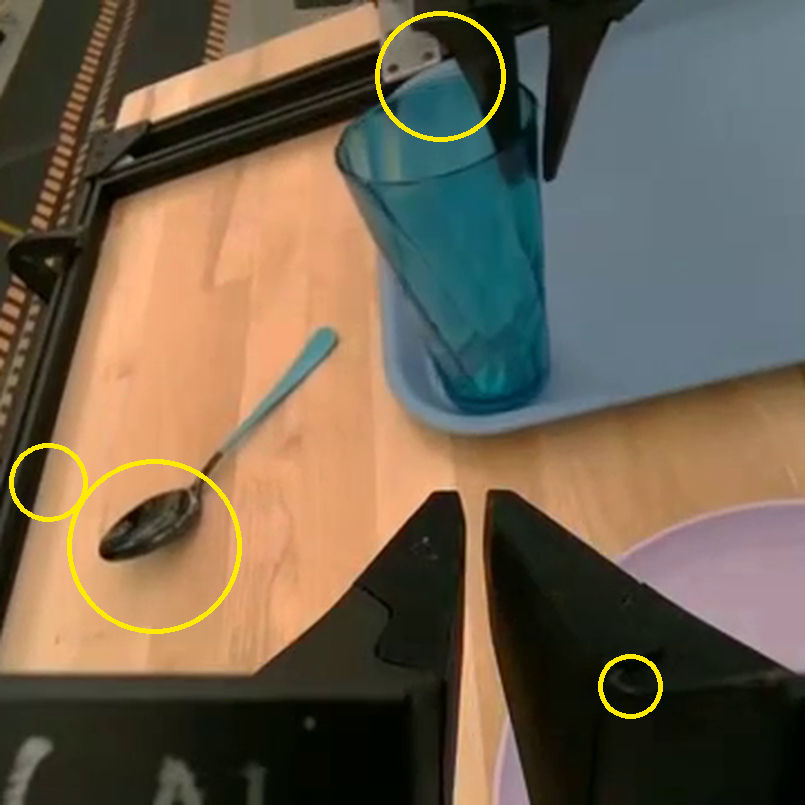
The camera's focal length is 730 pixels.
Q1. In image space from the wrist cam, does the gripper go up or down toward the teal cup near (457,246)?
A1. up

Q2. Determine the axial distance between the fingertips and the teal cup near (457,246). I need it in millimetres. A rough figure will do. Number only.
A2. 220

